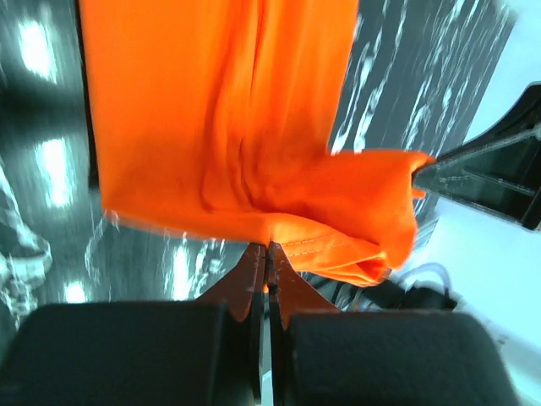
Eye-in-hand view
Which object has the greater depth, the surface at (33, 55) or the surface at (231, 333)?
surface at (33, 55)

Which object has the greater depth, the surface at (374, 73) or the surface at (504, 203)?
surface at (374, 73)

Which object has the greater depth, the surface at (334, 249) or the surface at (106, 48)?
surface at (334, 249)

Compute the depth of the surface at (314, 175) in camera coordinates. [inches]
9.8

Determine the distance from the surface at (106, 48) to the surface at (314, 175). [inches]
6.1

